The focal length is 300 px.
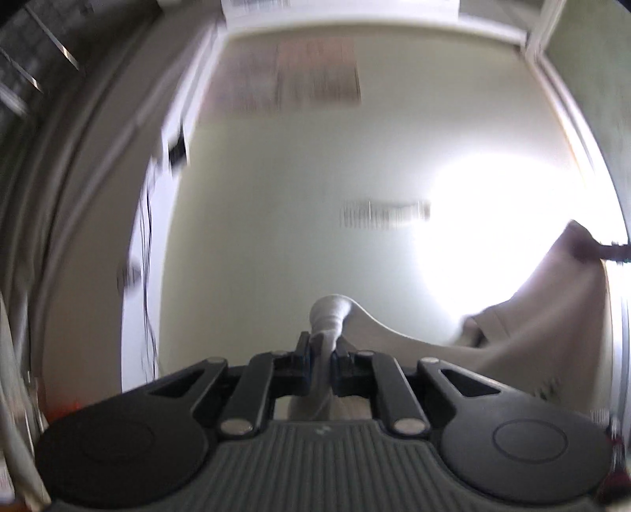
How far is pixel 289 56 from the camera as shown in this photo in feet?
2.657

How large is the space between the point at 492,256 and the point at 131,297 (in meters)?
0.873

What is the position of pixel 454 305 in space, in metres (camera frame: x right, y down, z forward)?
(0.299, 0.083, 0.636)

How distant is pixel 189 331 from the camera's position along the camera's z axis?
2.228 feet

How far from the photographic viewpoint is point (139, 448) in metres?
0.046

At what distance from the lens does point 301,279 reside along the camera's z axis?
26.95 inches

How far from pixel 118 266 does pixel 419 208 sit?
0.737 meters

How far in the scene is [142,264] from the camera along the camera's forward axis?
62.1cm

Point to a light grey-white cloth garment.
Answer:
(544, 315)

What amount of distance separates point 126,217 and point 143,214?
1.86 inches

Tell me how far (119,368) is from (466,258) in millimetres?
854

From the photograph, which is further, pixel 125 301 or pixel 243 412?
pixel 125 301

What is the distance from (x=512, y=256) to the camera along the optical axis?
64.1 cm

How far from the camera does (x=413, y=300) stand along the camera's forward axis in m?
0.651

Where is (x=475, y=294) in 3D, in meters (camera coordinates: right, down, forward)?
(0.355, 0.059, 0.635)

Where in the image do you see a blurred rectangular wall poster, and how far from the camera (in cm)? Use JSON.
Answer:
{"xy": [315, 75], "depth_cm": 78.9}

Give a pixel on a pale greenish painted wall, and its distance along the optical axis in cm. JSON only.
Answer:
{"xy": [275, 220], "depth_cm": 71.3}

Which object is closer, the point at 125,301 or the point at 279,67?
the point at 125,301

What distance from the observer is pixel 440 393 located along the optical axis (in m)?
0.074
